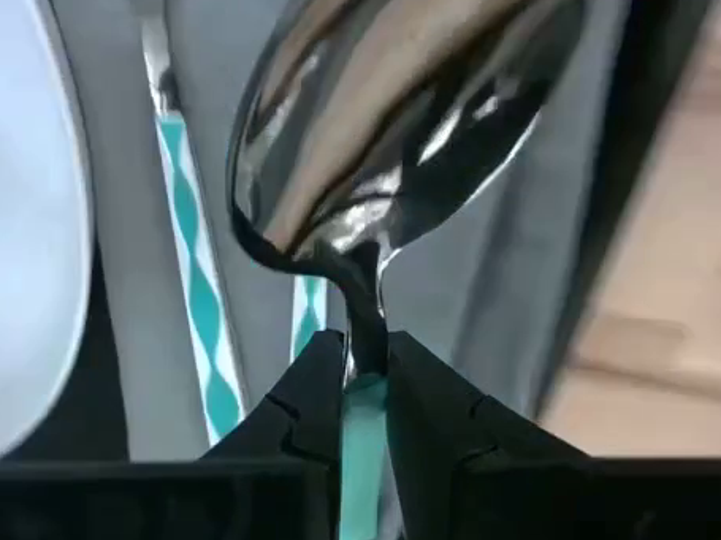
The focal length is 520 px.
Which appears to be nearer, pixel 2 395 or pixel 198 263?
pixel 198 263

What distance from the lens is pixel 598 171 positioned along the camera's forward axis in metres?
0.129

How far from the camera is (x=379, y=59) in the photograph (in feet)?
0.295

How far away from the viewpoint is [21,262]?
0.152m

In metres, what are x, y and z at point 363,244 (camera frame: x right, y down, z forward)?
(0.000, -0.005, 0.105)

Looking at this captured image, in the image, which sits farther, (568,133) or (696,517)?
(568,133)

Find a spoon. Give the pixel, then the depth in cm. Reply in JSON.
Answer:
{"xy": [406, 117], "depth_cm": 9.7}

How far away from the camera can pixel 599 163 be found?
0.421 ft

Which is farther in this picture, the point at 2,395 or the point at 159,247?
the point at 2,395

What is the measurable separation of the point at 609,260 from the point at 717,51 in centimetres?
5.2

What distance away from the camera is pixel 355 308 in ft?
0.344

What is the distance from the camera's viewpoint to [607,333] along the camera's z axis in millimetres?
149

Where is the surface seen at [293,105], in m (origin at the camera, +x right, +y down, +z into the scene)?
(-0.012, -0.030, 0.093)

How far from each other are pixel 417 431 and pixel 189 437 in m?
0.130

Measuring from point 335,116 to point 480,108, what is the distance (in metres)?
0.029

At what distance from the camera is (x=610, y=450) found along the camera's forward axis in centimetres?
16.9

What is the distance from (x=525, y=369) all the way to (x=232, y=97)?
111 mm

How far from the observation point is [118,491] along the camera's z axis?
32mm
